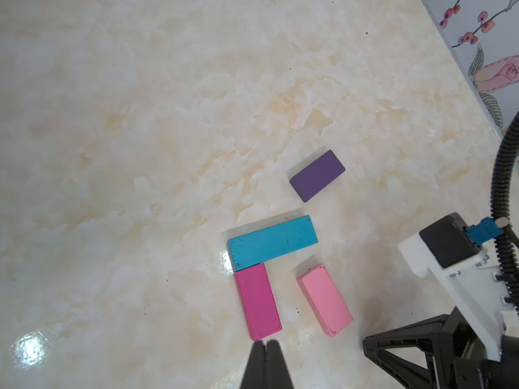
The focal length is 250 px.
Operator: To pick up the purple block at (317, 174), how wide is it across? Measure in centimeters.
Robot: 2.9 centimeters
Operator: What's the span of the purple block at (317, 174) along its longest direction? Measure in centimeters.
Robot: 6.4 centimeters
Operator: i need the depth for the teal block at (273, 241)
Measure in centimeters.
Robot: 24.9 centimeters
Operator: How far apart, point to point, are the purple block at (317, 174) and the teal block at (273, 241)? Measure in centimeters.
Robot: 8.9 centimeters
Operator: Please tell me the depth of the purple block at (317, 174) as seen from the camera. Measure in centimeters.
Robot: 27.9 centimeters
